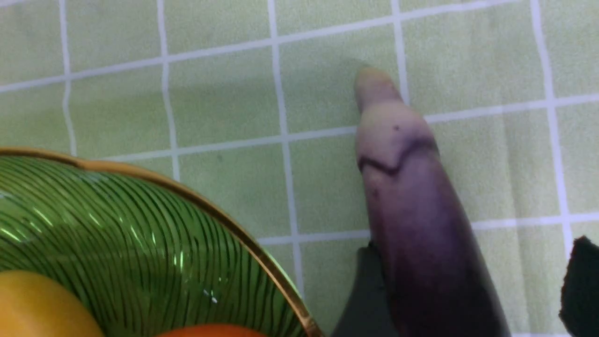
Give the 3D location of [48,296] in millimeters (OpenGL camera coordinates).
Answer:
(-96, -45, -157)

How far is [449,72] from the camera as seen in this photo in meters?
0.16

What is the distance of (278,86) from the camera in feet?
0.58

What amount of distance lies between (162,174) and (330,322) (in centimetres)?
9.6

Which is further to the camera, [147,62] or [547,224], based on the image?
[147,62]

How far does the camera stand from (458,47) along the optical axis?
0.538 ft

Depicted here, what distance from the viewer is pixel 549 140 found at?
0.510 feet

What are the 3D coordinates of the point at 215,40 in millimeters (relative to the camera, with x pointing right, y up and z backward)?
(-40, 59, -185)

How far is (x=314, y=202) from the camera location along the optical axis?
17.3cm

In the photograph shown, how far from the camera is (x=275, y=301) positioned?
0.16m

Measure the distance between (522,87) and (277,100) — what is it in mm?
94

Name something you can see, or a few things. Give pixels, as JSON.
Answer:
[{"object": "eggplant", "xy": [412, 201]}]

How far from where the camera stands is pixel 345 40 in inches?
6.82

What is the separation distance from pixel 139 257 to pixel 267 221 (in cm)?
5.4

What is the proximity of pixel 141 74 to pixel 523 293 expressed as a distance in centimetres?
18.1

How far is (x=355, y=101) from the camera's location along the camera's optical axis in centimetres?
17.1
